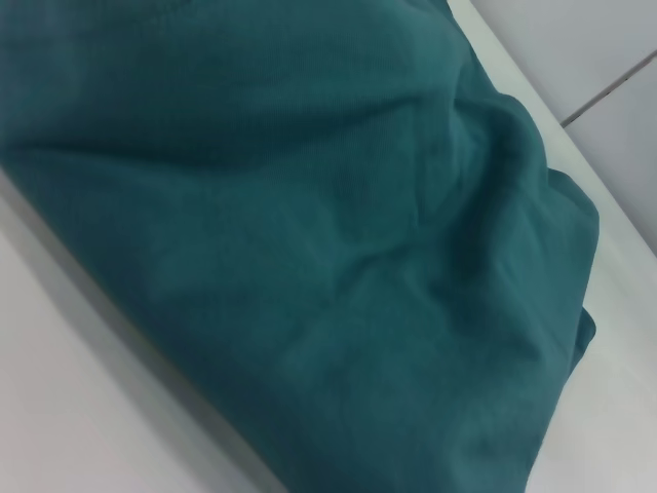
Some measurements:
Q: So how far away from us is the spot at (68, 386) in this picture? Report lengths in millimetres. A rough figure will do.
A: 163
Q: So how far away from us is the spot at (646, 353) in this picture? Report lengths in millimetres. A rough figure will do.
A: 448
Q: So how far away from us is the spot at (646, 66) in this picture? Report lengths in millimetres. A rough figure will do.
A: 585
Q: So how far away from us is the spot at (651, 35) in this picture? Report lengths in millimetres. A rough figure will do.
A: 577
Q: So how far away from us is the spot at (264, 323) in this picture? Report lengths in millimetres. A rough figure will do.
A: 206
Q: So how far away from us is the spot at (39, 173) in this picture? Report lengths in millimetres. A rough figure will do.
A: 190
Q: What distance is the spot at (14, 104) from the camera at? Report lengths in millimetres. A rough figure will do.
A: 194
